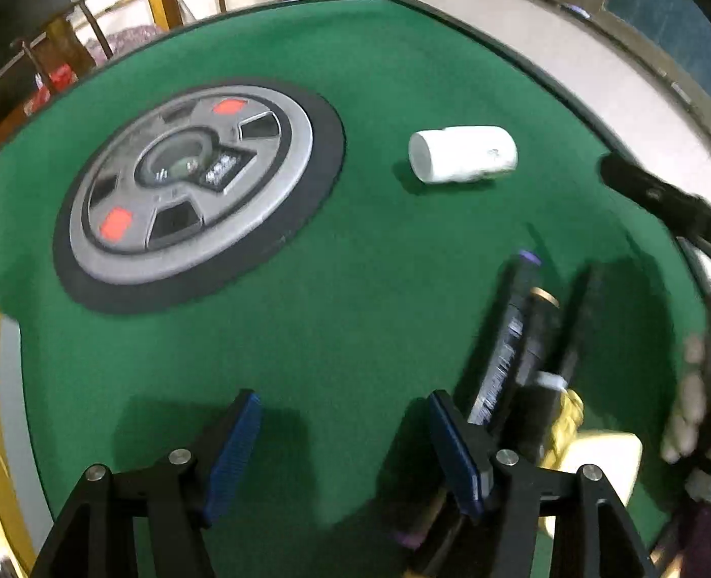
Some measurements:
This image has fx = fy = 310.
* **estimated 3D distance, the point at 231,332 to the point at 234,103:** 0.192 m
* **estimated 3D distance, the point at 307,278 to the point at 536,391:** 0.113 m
* **estimated 3D distance, the point at 281,393 to the point at 231,162:** 0.144 m
* **more distant of the point at 231,162 / the point at 281,393:** the point at 231,162
* **greater camera distance (the point at 282,54, the point at 231,332):** the point at 282,54
